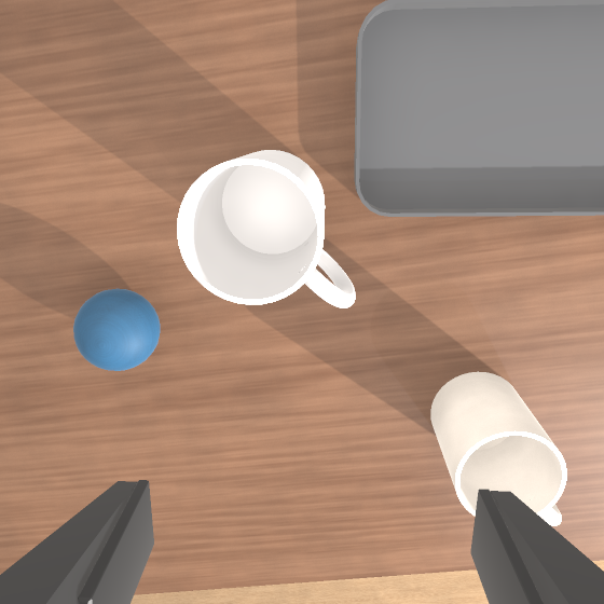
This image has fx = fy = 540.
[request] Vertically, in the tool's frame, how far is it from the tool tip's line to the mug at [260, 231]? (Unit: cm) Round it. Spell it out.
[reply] Up by two centimetres.
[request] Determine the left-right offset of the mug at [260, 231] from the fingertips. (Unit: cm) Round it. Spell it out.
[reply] Left by four centimetres.
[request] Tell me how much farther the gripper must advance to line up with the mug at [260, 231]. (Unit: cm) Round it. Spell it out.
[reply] Twenty-seven centimetres.
